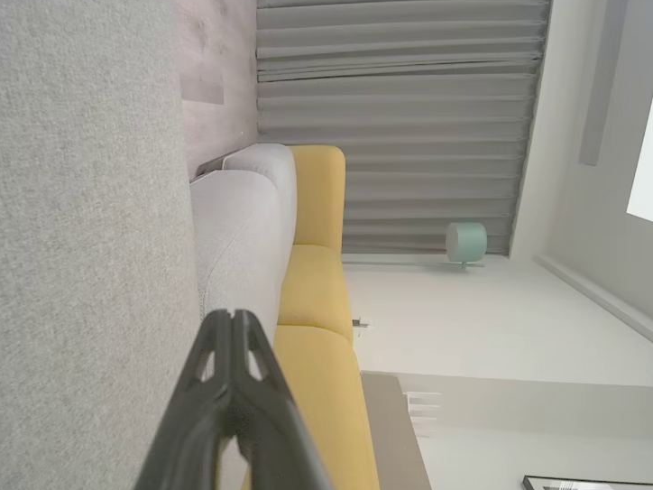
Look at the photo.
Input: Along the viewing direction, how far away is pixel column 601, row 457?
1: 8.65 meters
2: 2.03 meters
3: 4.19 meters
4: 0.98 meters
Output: 2
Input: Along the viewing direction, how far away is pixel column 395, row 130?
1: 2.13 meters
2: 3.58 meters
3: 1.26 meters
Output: 2
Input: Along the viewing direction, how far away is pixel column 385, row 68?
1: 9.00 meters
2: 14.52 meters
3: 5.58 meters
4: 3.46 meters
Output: 4
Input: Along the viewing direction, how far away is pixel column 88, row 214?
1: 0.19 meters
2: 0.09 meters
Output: 1
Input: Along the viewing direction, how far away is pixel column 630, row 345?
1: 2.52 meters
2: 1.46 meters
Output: 1
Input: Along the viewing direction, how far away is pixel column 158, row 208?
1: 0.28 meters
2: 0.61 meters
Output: 1
